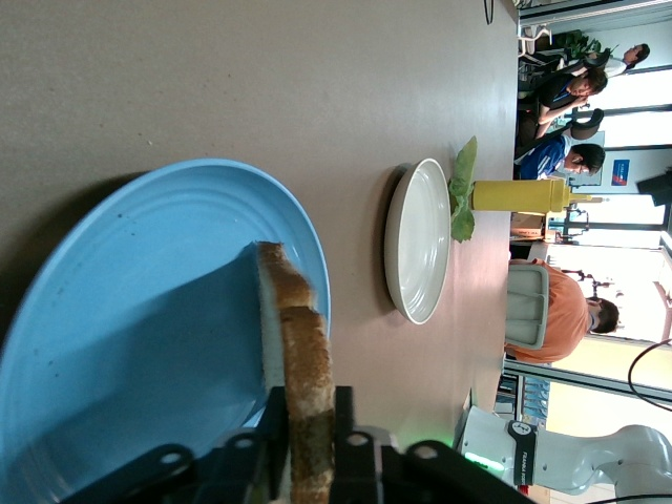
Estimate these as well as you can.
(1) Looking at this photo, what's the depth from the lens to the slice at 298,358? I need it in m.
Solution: 0.137m.
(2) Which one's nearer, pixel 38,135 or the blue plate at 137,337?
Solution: Pixel 38,135.
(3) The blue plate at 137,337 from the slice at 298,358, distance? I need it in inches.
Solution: 3.4in.
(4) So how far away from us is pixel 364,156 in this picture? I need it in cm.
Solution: 38.3cm.
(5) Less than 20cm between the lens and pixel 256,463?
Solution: Yes.
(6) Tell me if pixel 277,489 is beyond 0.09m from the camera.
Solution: Yes.
